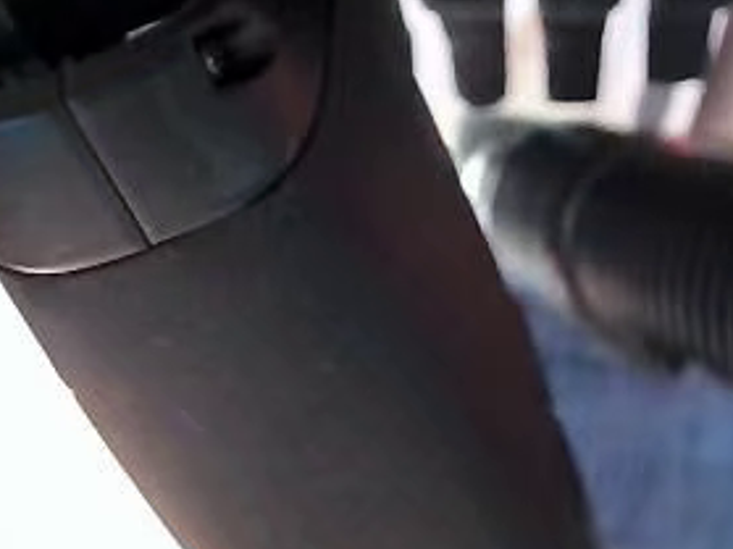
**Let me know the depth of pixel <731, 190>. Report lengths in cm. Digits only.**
7.4

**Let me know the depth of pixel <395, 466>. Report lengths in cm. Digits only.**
7.6

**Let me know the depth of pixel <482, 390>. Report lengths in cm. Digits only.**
7.6

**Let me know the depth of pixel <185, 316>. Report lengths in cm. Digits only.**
6.8

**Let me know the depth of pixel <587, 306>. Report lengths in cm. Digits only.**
9.6

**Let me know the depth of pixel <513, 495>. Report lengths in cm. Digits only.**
7.7

